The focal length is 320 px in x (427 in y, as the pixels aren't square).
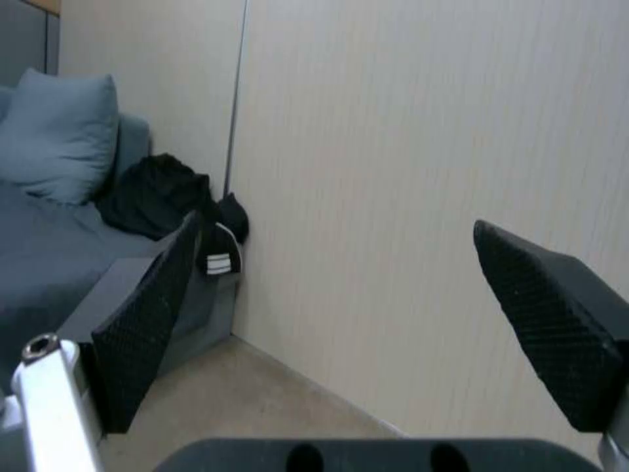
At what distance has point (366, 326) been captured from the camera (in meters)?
0.948

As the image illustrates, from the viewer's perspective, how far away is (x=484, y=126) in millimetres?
781

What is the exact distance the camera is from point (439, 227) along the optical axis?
0.840 m

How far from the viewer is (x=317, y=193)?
39.43 inches

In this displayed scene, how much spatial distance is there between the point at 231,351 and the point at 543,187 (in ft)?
3.211

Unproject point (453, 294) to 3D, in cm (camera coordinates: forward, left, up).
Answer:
(83.0, -35.6, -10.8)

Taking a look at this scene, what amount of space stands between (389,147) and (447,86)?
182mm

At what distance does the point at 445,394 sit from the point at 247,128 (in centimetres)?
87.4

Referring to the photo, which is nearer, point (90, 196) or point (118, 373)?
point (118, 373)

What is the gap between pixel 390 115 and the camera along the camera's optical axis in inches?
34.91

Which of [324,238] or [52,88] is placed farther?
[52,88]

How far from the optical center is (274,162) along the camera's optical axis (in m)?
1.071

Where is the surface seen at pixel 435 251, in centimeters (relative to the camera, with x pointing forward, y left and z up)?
(84.8, -31.5, -2.6)

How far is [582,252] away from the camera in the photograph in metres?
0.701

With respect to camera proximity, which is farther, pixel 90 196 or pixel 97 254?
pixel 90 196

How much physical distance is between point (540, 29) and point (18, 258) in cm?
120.3

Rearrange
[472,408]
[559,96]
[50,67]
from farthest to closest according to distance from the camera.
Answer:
[50,67]
[472,408]
[559,96]

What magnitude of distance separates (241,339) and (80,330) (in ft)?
3.790

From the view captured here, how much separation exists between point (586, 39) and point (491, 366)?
0.588 metres

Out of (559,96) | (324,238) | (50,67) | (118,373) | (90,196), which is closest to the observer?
(118,373)

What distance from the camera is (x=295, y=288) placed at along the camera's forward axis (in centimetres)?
105.6

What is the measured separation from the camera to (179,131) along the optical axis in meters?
1.266

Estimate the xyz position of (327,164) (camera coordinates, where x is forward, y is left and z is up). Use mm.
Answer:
(980, -36, 169)
